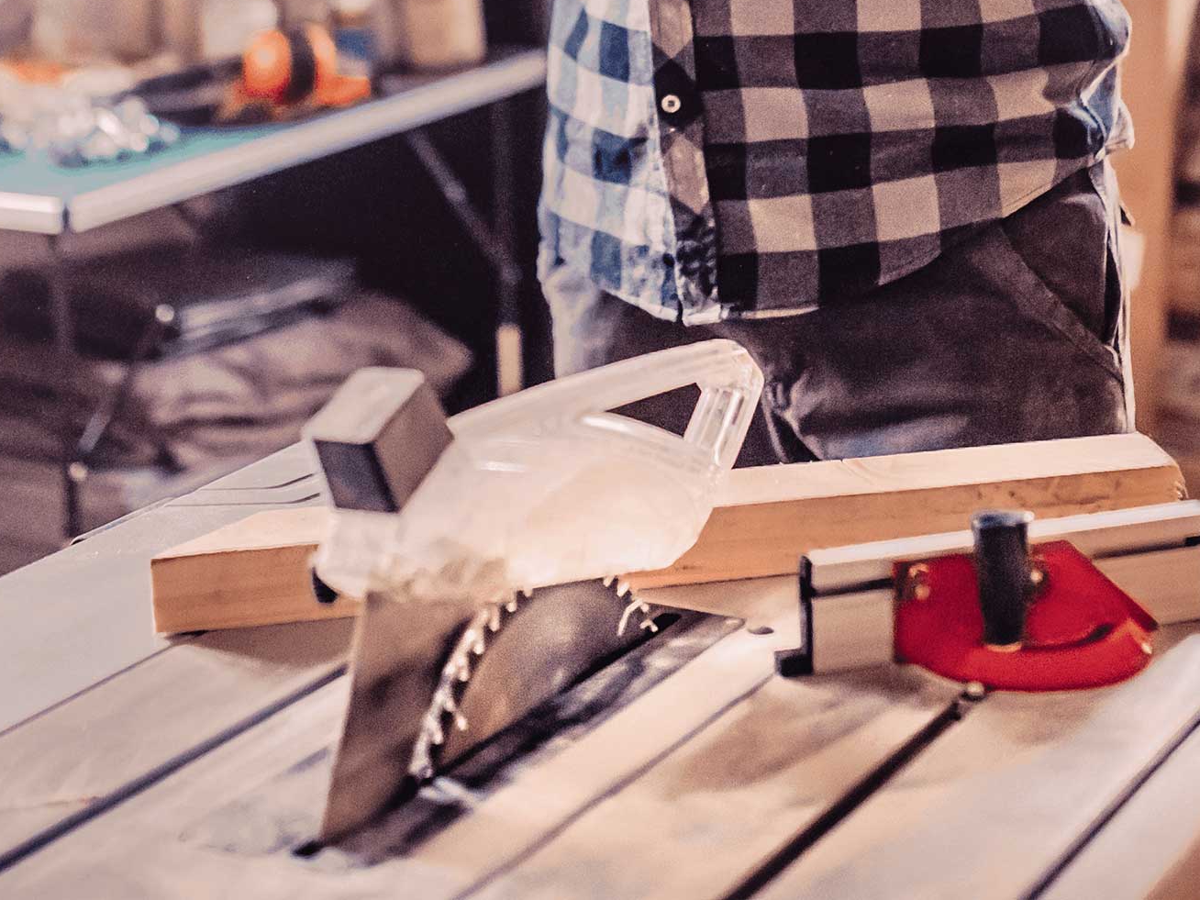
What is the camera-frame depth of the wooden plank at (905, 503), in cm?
120.1
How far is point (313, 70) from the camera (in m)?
2.498
